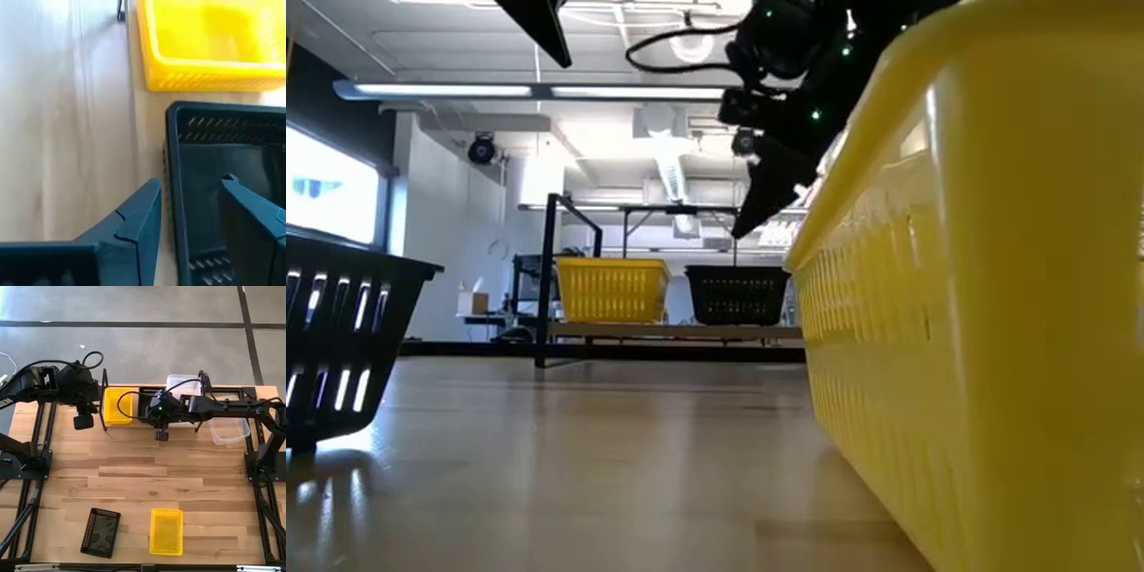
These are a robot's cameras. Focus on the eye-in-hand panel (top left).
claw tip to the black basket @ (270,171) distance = 21.4 cm
